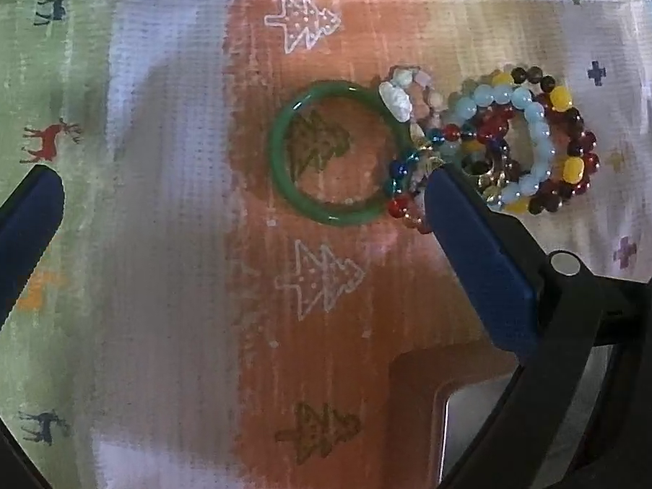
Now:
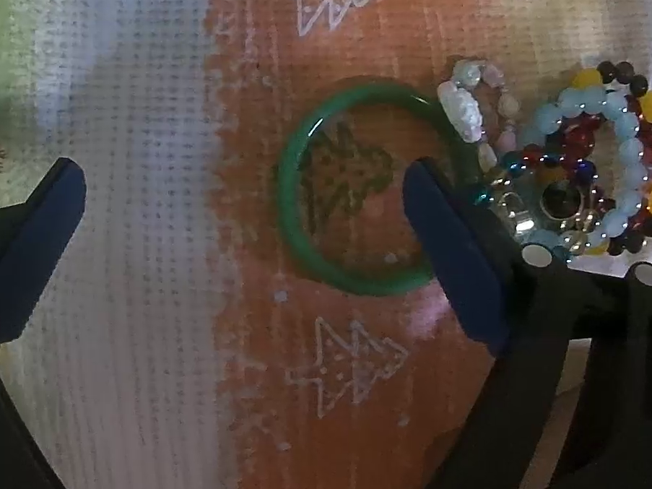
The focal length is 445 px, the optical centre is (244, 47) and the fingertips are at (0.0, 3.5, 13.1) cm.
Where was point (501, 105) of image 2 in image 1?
[430, 99]
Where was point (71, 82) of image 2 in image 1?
[133, 82]
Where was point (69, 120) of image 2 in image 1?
[131, 106]
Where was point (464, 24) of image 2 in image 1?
[403, 43]
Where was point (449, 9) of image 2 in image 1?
[392, 34]
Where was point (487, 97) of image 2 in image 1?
[419, 93]
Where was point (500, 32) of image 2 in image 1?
[430, 49]
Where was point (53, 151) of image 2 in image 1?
[118, 127]
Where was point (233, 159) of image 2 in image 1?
[241, 131]
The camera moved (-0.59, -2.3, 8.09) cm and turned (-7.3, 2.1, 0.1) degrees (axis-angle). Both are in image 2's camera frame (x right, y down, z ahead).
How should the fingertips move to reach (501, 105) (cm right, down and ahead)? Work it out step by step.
In image 1: (430, 99)
Lens distortion: too large to triangulate
Depth by eye: about 14.6 cm
Right of the camera: about 9.7 cm
Down from the camera: about 2.2 cm
Offset = (right, down, depth) - fingertips = (9.7, 2.2, 14.6) - (0.0, 3.5, 13.1) = (9.7, -1.3, 1.5) cm
If I closed now, would that point be between the fingertips? no
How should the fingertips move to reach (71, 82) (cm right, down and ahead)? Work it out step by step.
In image 1: (133, 82)
Lens distortion: small
Without the rotation = (133, 82) rotated by (7.3, -2.1, -0.1) degrees = (116, 25)
Disparity in y = 25 - 82 = -57 px
Pixels from centre = 25 - 47 = -22 px
Depth = (focal length * move down - pixels from centre * move ahead) / disparity = (445 * (-2.3) - (-22) * 8.09) / (-57) = (-1023.5 - (-177.98)) / (-57) = -845.52 / (-57) = 14.8 cm
Right of the camera: about -6.1 cm
Down from the camera: about 1.3 cm
Offset = (right, down, depth) - fingertips = (-6.1, 1.3, 14.8) - (0.0, 3.5, 13.1) = (-6.1, -2.2, 1.7) cm
If I closed now, would that point be between the fingertips? no
